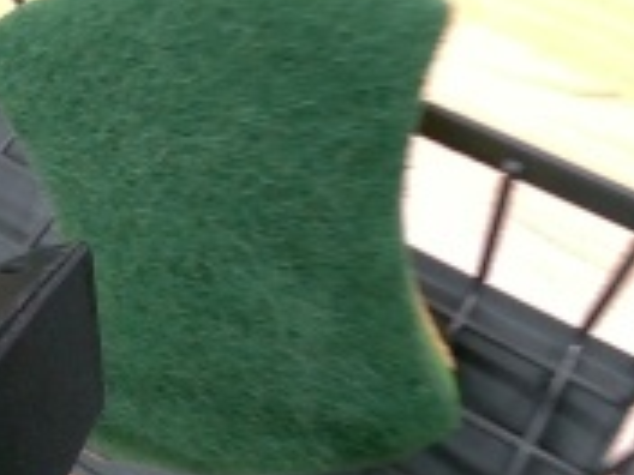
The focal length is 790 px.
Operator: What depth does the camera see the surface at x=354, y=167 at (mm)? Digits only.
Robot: 129
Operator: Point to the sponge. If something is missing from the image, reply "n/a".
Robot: x=235, y=260
